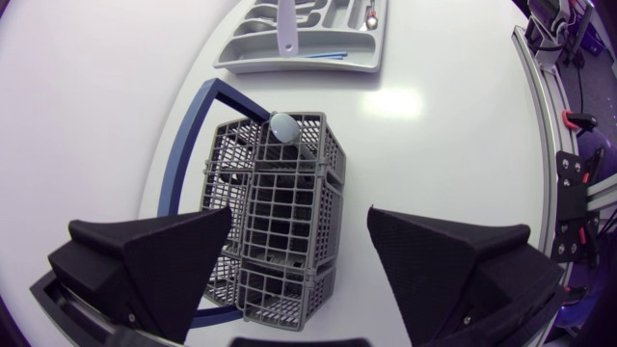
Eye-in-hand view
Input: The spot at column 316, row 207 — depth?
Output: 18.5 cm.
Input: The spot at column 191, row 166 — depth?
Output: 44.5 cm.
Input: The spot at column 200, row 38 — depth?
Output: 61.5 cm.
